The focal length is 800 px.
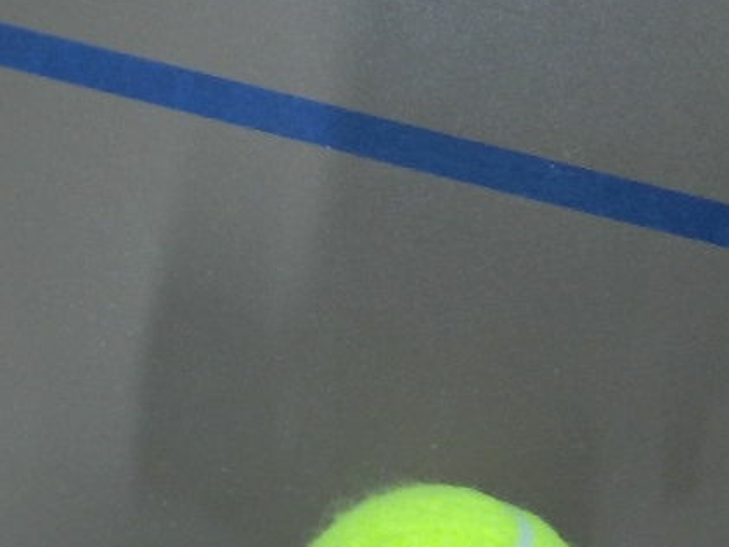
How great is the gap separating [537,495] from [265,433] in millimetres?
67

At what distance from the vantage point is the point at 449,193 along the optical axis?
0.627 feet

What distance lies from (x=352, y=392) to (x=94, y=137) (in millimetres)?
87

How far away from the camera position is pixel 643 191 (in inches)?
7.46

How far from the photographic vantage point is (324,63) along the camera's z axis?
7.54 inches

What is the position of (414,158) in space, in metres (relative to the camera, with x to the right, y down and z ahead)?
(0.012, -0.028, 0.191)

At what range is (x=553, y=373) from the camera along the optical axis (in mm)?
191

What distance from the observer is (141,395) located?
195mm

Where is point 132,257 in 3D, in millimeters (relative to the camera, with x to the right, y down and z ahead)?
(-55, -4, 194)

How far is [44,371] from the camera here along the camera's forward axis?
195mm

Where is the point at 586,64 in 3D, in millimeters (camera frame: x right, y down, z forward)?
(53, -50, 189)

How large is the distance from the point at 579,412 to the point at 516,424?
0.015m

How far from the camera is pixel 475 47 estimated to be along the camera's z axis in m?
0.190

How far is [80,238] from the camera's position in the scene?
0.638 ft

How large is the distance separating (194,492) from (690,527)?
120mm

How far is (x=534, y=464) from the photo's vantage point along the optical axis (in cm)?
19.2

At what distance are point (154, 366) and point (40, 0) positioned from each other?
0.091 m

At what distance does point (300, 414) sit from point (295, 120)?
0.071 metres
